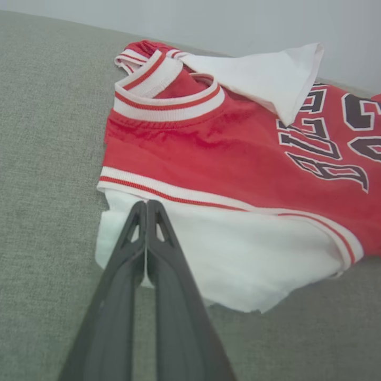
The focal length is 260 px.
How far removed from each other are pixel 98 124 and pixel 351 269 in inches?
8.18

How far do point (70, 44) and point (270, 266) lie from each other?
0.31 meters

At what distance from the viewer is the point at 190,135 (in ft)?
0.66

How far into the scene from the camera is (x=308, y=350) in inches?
5.84

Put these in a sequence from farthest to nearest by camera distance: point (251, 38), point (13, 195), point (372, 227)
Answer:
point (251, 38) → point (372, 227) → point (13, 195)

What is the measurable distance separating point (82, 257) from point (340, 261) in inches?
5.57

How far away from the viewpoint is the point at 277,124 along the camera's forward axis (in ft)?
0.83

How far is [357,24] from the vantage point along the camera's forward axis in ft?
2.09

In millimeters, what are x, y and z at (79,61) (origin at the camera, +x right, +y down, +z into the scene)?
(-113, -134, 251)

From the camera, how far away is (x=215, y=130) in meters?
0.21

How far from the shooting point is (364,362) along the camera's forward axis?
0.513 ft

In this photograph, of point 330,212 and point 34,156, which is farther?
point 330,212

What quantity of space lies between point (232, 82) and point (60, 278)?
0.22 metres

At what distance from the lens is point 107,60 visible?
0.27 metres

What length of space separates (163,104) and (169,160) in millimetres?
43

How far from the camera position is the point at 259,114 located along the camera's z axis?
0.25 meters

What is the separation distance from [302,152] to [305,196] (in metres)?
0.05

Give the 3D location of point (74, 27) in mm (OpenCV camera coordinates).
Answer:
(-157, -225, 333)

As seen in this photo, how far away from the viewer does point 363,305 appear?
0.583 ft

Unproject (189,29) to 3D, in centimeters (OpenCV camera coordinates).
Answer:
(-0.3, -35.7, 58.8)

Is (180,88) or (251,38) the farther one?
(251,38)

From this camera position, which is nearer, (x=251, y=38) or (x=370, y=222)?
(x=370, y=222)

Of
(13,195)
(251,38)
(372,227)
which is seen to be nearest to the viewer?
(13,195)
